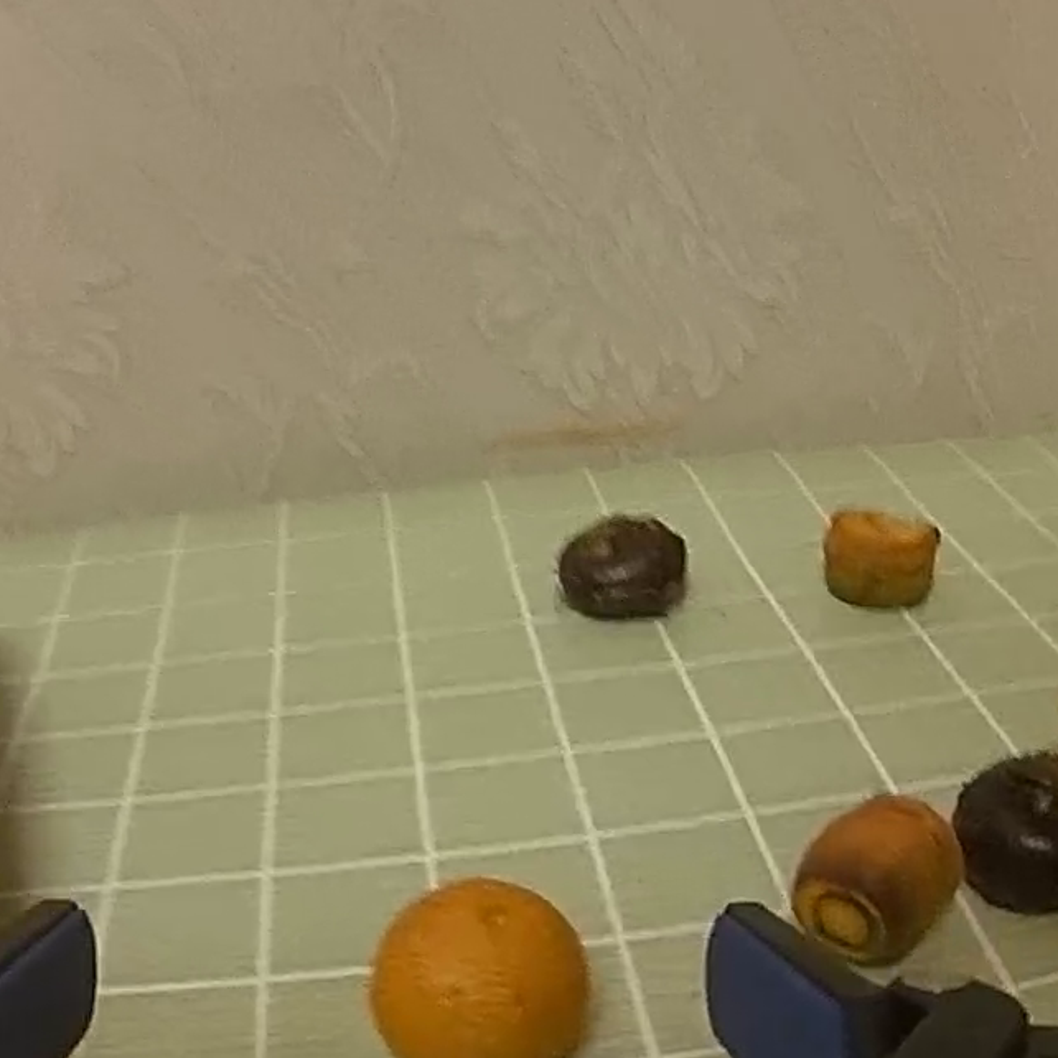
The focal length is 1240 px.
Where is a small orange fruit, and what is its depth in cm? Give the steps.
Position in the image: (480, 989)
Edge pixels: (369, 987), (589, 987)
Span in pixels = 589 − 369 = 220 px
Physical span ≈ 3.9 cm
Distance = focal length × physical span ÷ span in pixels = 1240 × 3.9 ÷ 220 = 22.0 cm
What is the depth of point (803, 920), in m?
0.240
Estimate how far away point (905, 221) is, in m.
0.455
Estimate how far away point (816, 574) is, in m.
0.381
